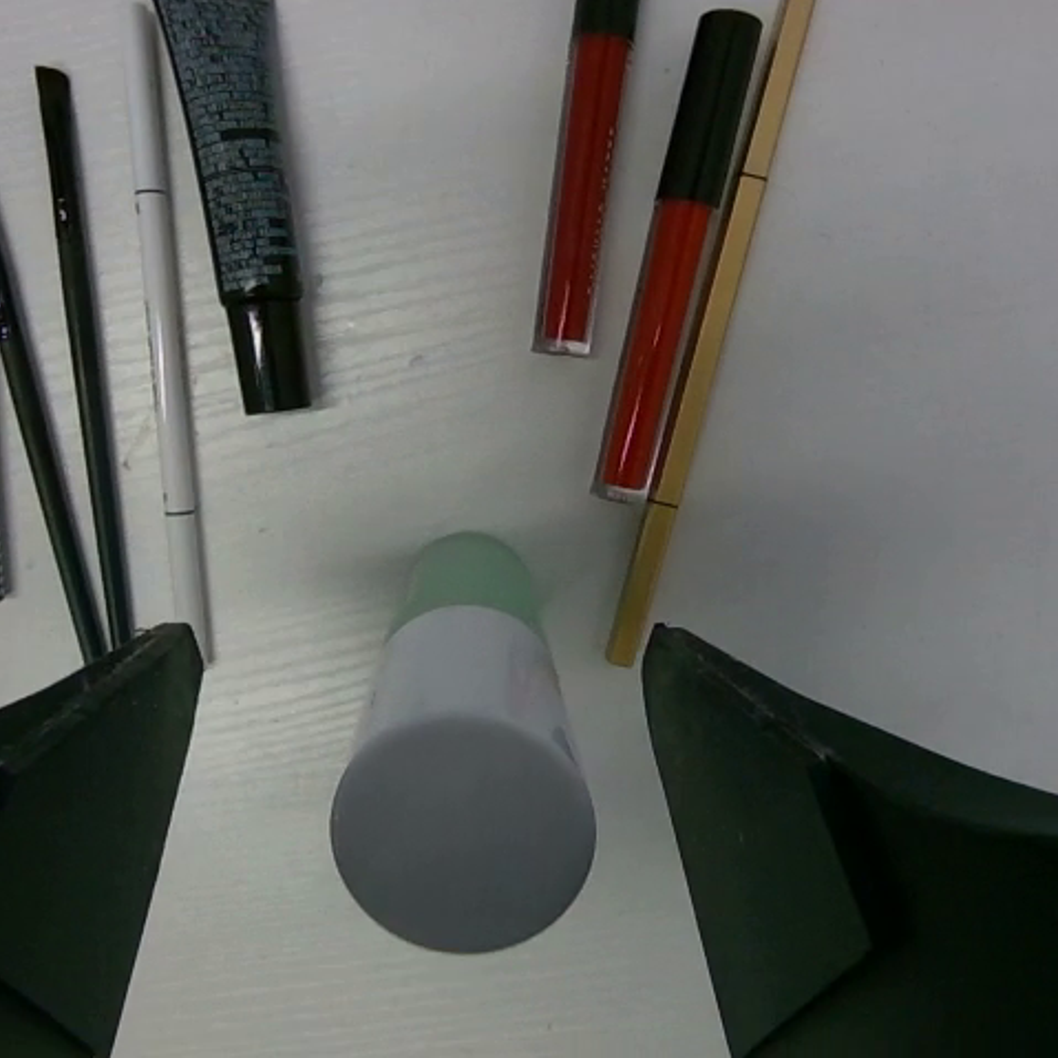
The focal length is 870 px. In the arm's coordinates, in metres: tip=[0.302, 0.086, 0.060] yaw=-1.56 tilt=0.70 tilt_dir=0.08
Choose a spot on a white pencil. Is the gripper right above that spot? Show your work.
White pencil: pixel (166, 286)
Spot straight below the gripper: (416, 646)
Offset right in the picture: about -0.061 m
Offset up in the picture: about 0.068 m
Picture right, in the arm's axes = (cos(yaw), sin(yaw)) = (cos(-1.56), sin(-1.56)) = (0.011, -1.000)
Picture up, in the arm's axes = (-sin(yaw), cos(yaw)) = (1.000, 0.011)
Move = offset right * picture right + offset up * picture up = -0.061 * (0.011, -1.000) + 0.068 * (1.000, 0.011) = (0.067, 0.062) m
Target = tip + move = (0.302, 0.086) + (0.067, 0.062) = (0.369, 0.148) m
Length of the move = sqrt(0.067^2 + 0.062^2) = 0.091 m
Lined up (within 0.02 m)? 0.091 >= 0.02, so no
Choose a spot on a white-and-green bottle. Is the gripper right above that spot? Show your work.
White-and-green bottle: pixel (464, 794)
Spot straight below the gripper: (416, 646)
Offset right in the picture: about 0.009 m
Offset up in the picture: about 0.001 m
Picture right, in the arm's axes = (cos(yaw), sin(yaw)) = (cos(-1.56), sin(-1.56)) = (0.011, -1.000)
Picture up, in the arm's axes = (-sin(yaw), cos(yaw)) = (1.000, 0.011)
Move = offset right * picture right + offset up * picture up = 0.009 * (0.011, -1.000) + 0.001 * (1.000, 0.011) = (0.001, -0.009) m
Target = tip + move = (0.302, 0.086) + (0.001, -0.009) = (0.303, 0.077) m
Length of the move = sqrt(0.001^2 + (-0.009)^2) = 0.009 m
Lined up (within 0.02 m)? 0.009 < 0.02, so yes
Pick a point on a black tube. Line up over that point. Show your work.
Black tube: pixel (239, 197)
Spot straight below the gripper: (416, 646)
Offset right in the picture: about -0.040 m
Offset up in the picture: about 0.084 m
Picture right, in the arm's axes = (cos(yaw), sin(yaw)) = (cos(-1.56), sin(-1.56)) = (0.011, -1.000)
Picture up, in the arm's axes = (-sin(yaw), cos(yaw)) = (1.000, 0.011)
Move = offset right * picture right + offset up * picture up = -0.040 * (0.011, -1.000) + 0.084 * (1.000, 0.011) = (0.084, 0.041) m
Target = tip + move = (0.302, 0.086) + (0.084, 0.041) = (0.386, 0.127) m
Length of the move = sqrt(0.084^2 + 0.041^2) = 0.093 m
Lined up before moving (within 0.02 m)? 0.093 >= 0.02, so no
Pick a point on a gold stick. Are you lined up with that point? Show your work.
Gold stick: pixel (712, 354)
Spot straight below the gripper: (416, 646)
Offset right in the picture: about 0.062 m
Offset up in the picture: about 0.050 m
Picture right, in the arm's axes = (cos(yaw), sin(yaw)) = (cos(-1.56), sin(-1.56)) = (0.011, -1.000)
Picture up, in the arm's axes = (-sin(yaw), cos(yaw)) = (1.000, 0.011)
Move = offset right * picture right + offset up * picture up = 0.062 * (0.011, -1.000) + 0.050 * (1.000, 0.011) = (0.051, -0.061) m
Target = tip + move = (0.302, 0.086) + (0.051, -0.061) = (0.353, 0.025) m
Length of the move = sqrt(0.051^2 + (-0.061)^2) = 0.080 m
Lined up (within 0.02 m)? 0.080 >= 0.02, so no
